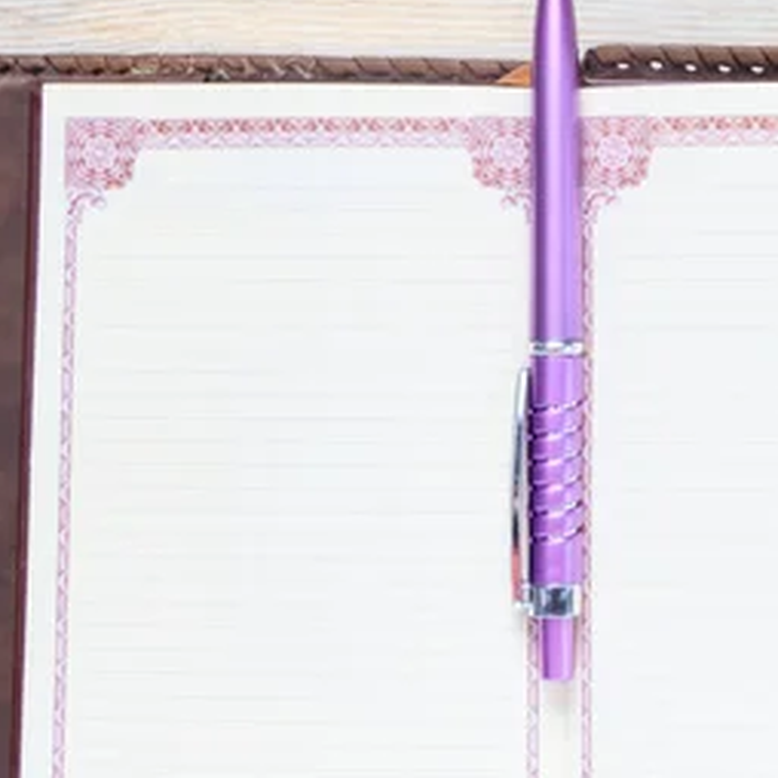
Operator: The surface at <203, 485> is how far from the camera, in cm? Roughly is fine.
Robot: It's about 48 centimetres away.
Operator: The pen clip seen at <519, 491> is how far from the surface at <203, 485>, in cm? Roughly is fine.
Robot: Approximately 6 centimetres.
Operator: What's the camera's distance to the purple pen, in cm? Roughly is fine.
Robot: 47 centimetres, roughly.
Operator: What's the distance to the pen grip from the camera position, in cm? Roughly is fine.
Robot: Around 47 centimetres.
Operator: What's the depth to the pen clip, in cm? Roughly is fine.
Robot: 47 centimetres, roughly.
Operator: I want to know how far the surface at <635, 372> is from the camera. In cm, please. Roughly is fine.
Robot: It's about 48 centimetres away.
Operator: How far is the pen grip seen at <555, 470> located from the surface at <758, 81>, in cm? Roughly is fine.
Robot: That's roughly 8 centimetres.
Operator: Give me the range from the camera to the surface at <71, 552>. In cm, please. Roughly is fine.
Robot: 48 centimetres from the camera.
